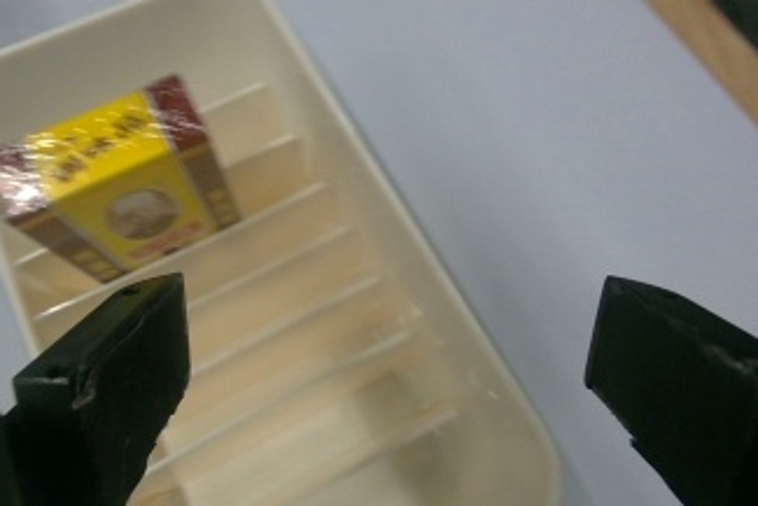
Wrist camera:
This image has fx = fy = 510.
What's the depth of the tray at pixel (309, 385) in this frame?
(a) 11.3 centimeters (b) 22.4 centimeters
b
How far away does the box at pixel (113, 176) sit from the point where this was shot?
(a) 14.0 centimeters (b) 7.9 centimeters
a
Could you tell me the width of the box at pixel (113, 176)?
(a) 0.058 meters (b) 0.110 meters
a
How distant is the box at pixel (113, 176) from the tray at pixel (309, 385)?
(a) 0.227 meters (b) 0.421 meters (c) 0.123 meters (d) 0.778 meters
c
